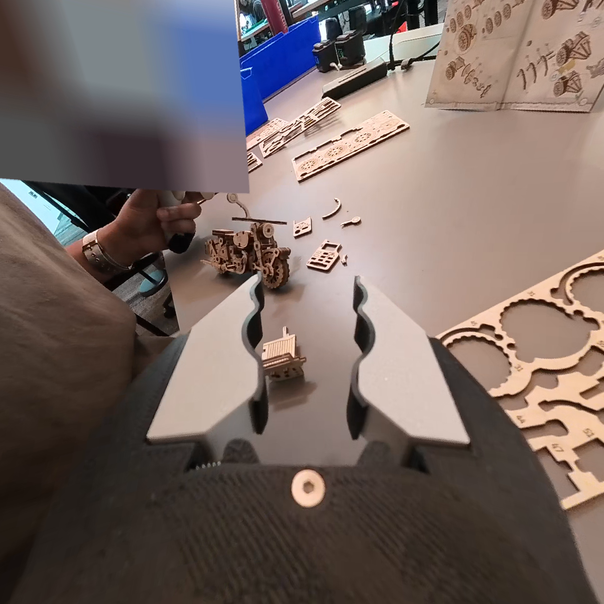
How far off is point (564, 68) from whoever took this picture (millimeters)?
Approx. 243 mm
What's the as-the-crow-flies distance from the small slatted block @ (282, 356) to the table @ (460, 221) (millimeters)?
Approx. 183 mm
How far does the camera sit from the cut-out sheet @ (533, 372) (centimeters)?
Approx. 13.8 cm
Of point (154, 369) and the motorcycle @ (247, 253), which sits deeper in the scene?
The motorcycle @ (247, 253)
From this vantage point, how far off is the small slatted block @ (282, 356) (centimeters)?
Approx. 18.4 cm
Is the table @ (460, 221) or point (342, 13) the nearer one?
The table @ (460, 221)
